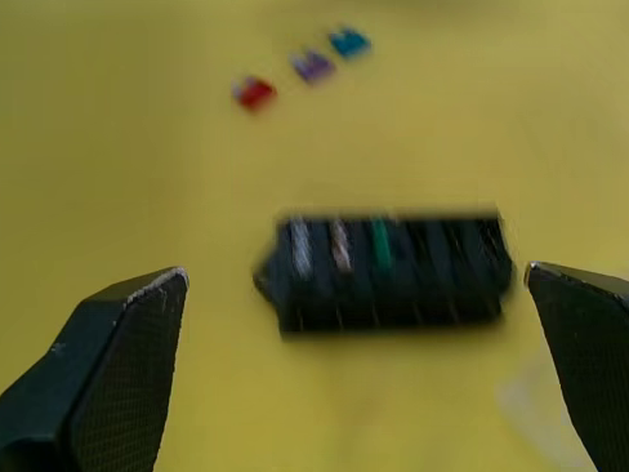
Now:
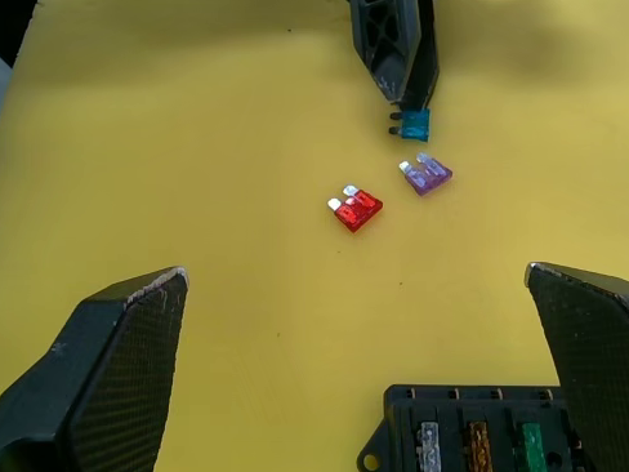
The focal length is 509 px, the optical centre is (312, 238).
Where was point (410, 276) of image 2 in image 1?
[299, 144]
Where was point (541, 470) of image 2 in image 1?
[385, 251]
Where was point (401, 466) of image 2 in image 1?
[282, 263]
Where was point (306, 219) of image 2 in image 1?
[211, 103]
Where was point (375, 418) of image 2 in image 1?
[268, 246]
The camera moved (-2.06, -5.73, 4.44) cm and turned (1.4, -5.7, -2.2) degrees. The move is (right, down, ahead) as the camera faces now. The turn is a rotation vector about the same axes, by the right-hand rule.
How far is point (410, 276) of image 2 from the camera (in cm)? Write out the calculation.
Match in image 1: (299, 144)
Lens distortion: small
With the camera's turn undone = (299, 144) rotated by (-1.4, 5.7, 2.2) degrees = (353, 157)
Shift in y = 157 − 276 = -119 px
Pixels from centre = 157 − 238 = -81 px
Depth = (focal length × move down − pixels from centre × move ahead) / shift = (509 × (-5.73) − (-81) × 4.44) / (-119) = (-2916.57 − (-359.64)) / (-119) = -2556.93 / (-119) = 21.5 cm
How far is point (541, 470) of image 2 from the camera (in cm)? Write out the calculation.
Match in image 1: (385, 251)
Lens distortion: small
With the camera's turn undone = (385, 251) rotated by (-1.4, 5.7, 2.2) degrees = (437, 268)
Shift in y = 268 − 470 = -202 px
Pixels from centre = 268 − 238 = 30 px
Depth = (focal length × move down − pixels from centre × move ahead) / shift = (509 × (-5.73) − 30 × 4.44) / (-202) = (-2916.57 − 133.2) / (-202) = -3049.77 / (-202) = 15.1 cm
